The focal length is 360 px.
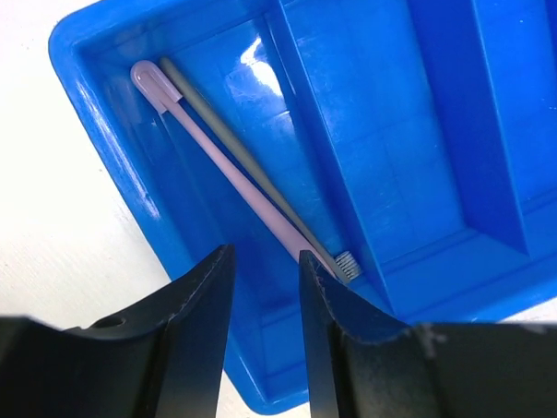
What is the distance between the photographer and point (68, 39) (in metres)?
0.130

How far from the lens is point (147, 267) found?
0.246 metres

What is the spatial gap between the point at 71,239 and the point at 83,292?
0.038 meters

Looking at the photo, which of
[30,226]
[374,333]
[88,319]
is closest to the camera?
[374,333]

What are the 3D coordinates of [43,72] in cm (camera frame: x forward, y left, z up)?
(20.8, 13.6, 7.9)

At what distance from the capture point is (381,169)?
23.7 cm

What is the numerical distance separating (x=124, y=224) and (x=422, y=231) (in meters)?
0.202

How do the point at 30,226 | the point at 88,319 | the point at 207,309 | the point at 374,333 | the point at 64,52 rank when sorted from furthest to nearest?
the point at 88,319, the point at 30,226, the point at 64,52, the point at 207,309, the point at 374,333

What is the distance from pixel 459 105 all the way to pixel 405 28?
5.7 centimetres

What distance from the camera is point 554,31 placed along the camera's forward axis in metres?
0.223

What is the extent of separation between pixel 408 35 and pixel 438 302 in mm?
157

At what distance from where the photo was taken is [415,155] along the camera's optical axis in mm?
237

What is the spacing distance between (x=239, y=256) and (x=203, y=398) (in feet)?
0.500

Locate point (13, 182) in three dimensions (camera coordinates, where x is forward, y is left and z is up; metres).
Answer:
(0.222, 0.164, 0.017)

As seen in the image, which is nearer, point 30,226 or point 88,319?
point 30,226

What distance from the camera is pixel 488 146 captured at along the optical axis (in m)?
0.196

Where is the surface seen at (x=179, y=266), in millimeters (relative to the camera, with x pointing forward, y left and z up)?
(159, 44, -25)

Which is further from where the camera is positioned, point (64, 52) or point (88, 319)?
point (88, 319)

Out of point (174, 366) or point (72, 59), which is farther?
point (72, 59)

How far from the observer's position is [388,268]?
248 mm

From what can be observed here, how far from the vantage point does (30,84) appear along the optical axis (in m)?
0.209

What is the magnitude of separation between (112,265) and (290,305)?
125mm

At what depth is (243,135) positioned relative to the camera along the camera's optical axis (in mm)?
222
